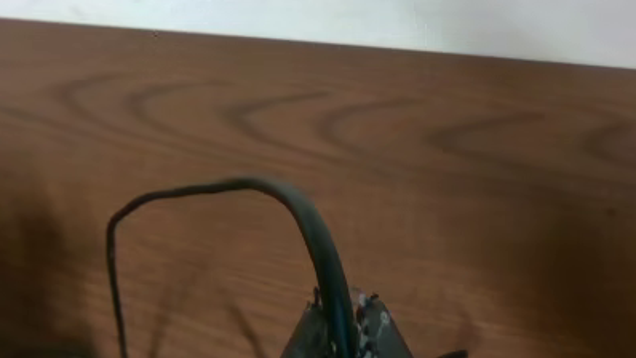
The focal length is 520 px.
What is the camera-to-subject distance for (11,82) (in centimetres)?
57.9

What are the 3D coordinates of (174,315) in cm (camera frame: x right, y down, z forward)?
(-11.2, 10.7, 41.5)

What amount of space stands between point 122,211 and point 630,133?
453 mm

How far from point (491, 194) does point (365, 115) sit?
13.7cm

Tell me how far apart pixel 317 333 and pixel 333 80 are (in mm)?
446

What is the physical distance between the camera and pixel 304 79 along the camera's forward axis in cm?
52.0

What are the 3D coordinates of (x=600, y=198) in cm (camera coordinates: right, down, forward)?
(23.0, 1.6, 41.3)

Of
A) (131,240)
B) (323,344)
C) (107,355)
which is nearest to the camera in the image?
(323,344)

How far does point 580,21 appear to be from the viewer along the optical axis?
17.39 inches

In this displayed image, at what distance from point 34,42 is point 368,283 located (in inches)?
19.19

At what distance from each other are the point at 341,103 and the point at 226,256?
0.592 feet

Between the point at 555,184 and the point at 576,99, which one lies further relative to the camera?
the point at 576,99

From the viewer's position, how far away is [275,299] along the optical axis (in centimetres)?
41.1

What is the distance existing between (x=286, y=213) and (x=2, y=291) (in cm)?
24.9

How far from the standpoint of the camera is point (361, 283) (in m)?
0.406

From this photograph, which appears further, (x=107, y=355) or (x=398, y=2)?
(x=398, y=2)

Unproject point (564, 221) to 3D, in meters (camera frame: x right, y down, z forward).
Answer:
(0.198, 0.034, 0.408)

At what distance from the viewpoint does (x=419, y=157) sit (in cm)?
45.6

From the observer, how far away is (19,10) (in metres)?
0.622

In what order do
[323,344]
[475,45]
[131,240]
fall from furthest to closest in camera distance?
[475,45]
[131,240]
[323,344]

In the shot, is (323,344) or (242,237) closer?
(323,344)

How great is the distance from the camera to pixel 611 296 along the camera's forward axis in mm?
374

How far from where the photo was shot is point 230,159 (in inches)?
19.02
